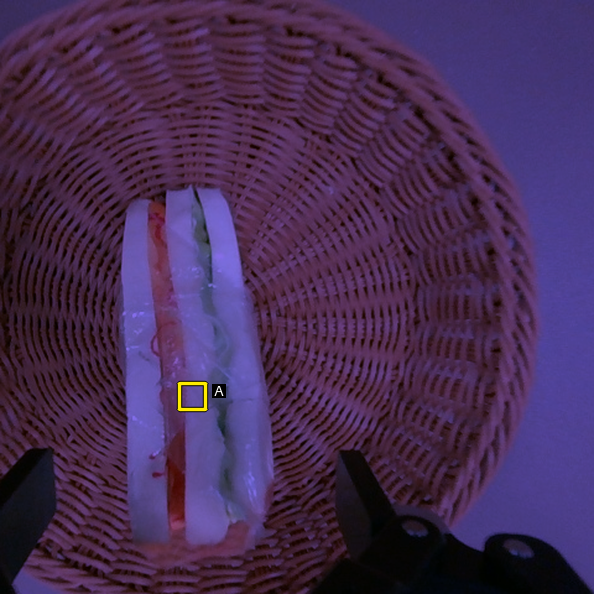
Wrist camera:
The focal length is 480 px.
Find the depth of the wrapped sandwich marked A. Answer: It's 17.8 cm away.
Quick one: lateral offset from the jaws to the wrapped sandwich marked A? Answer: About 0.3 cm left, I think.
